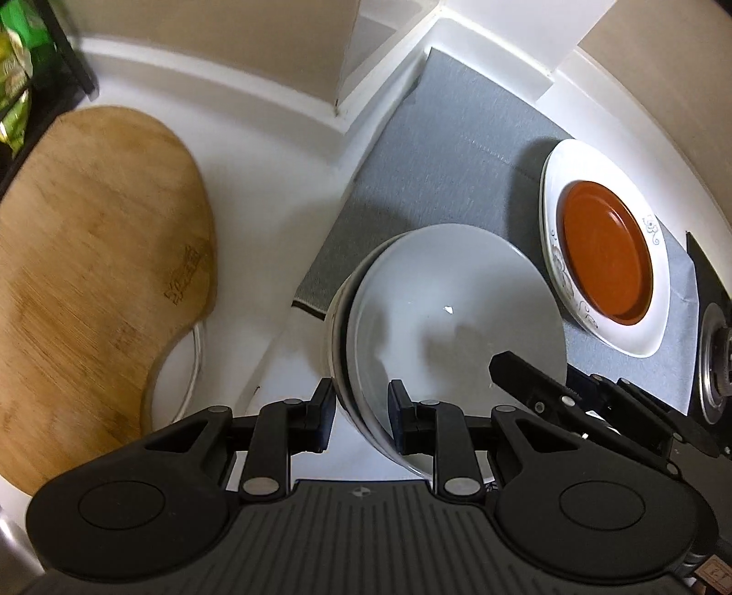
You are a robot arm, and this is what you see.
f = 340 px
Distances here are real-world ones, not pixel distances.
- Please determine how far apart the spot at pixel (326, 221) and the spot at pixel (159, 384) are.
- 16.6 cm
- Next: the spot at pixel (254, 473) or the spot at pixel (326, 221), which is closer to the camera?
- The spot at pixel (254, 473) is nearer.
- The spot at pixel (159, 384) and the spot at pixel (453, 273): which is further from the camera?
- the spot at pixel (159, 384)
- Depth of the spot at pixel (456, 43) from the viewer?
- Maybe 27.4 cm.
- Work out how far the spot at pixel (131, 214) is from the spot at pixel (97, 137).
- Somewhere around 9.8 cm.
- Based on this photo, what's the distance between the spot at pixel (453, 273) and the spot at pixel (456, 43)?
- Roughly 28.8 cm in a straight line.
